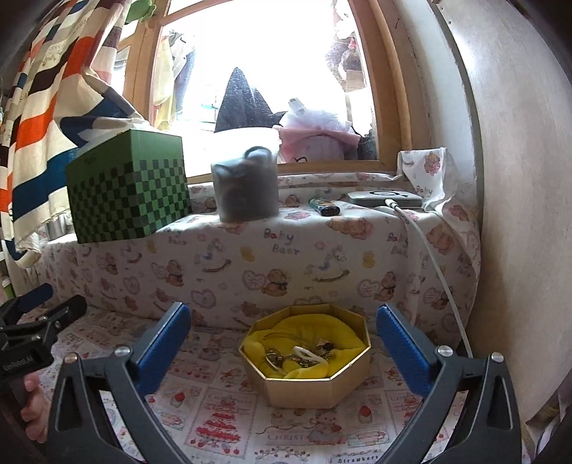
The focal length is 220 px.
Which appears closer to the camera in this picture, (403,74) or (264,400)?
(264,400)

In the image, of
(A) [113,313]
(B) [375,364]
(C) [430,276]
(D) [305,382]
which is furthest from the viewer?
(A) [113,313]

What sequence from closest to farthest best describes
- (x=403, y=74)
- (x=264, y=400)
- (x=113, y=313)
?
(x=264, y=400)
(x=403, y=74)
(x=113, y=313)

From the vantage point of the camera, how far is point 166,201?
265 mm

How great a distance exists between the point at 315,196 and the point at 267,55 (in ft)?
2.561

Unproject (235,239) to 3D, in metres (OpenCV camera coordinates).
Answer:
(-0.052, -0.002, 0.228)

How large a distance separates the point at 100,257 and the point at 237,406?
300mm

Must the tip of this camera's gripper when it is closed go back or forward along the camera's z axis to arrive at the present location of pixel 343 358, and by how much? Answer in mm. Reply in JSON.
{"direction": "forward", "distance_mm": 33}

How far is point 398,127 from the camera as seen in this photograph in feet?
1.018

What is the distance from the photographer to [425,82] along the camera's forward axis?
233 mm

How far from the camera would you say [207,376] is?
0.189 meters

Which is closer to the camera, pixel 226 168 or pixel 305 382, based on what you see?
pixel 305 382

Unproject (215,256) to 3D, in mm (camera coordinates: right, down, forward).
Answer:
(-79, 18, 241)

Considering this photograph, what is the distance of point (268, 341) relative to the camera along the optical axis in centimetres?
20.6

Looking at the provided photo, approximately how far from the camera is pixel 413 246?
20.1 centimetres

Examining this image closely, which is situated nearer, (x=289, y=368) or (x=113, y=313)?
(x=289, y=368)

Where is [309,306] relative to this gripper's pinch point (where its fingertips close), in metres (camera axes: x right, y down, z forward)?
(0.027, 0.039, 0.116)

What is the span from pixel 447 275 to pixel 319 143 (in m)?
0.307

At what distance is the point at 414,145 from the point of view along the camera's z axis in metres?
0.279

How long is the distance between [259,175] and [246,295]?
0.457ft

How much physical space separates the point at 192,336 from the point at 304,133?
1.246ft

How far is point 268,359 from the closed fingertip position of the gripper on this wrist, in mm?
79

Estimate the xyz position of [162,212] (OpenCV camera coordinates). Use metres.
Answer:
(-0.161, -0.038, 0.256)

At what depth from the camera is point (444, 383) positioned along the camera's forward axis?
1.64 inches

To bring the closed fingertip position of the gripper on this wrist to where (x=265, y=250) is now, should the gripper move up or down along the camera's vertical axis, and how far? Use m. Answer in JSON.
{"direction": "up", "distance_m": 0.026}

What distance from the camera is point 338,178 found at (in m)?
0.309

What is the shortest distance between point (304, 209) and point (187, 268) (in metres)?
0.161
